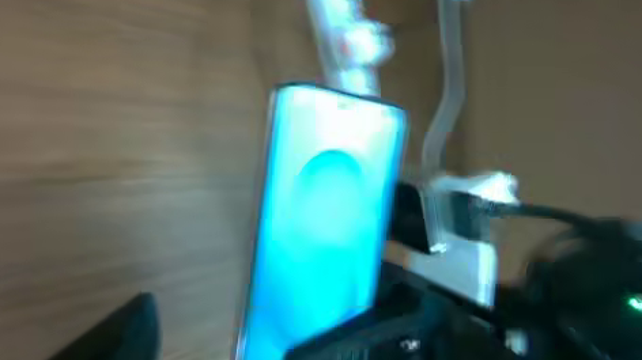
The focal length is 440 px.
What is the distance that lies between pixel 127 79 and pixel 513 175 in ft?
2.550

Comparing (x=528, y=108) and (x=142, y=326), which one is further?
(x=528, y=108)

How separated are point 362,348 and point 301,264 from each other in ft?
0.211

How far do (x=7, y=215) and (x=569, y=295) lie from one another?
31.8 centimetres

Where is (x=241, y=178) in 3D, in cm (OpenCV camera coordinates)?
(-7.5, -0.1, 41.1)

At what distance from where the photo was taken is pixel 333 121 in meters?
0.140

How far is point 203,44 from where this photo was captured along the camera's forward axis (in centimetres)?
37.3

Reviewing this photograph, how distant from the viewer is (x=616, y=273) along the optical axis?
0.222m

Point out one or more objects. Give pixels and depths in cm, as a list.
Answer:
- phone (321,220): 15.7 cm

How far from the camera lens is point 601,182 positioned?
0.812m

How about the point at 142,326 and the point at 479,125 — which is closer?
the point at 142,326

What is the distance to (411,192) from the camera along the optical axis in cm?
22.7

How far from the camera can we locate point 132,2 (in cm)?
31.9

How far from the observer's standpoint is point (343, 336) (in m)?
0.200

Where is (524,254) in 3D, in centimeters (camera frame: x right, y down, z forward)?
(37.8, 13.9, 85.2)

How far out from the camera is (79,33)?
28.7 cm

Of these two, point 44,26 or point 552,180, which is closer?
point 44,26

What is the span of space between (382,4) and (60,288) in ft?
1.842
